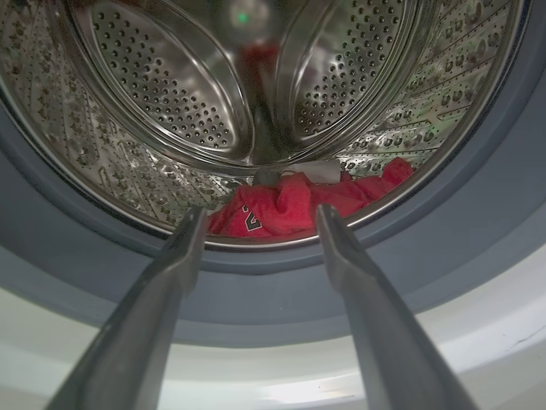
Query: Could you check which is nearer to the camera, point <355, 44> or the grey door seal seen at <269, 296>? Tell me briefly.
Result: It's the grey door seal seen at <269, 296>.
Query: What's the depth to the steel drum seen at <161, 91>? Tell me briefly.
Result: 47.3 cm.
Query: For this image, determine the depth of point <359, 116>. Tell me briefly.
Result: It's roughly 50.2 cm from the lens.
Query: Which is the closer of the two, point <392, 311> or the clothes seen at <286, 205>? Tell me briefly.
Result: point <392, 311>
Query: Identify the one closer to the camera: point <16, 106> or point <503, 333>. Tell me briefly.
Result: It's point <16, 106>.
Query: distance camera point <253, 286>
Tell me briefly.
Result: It's 22.0 cm away.
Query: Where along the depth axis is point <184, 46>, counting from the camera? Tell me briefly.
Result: 42.6 cm, roughly.
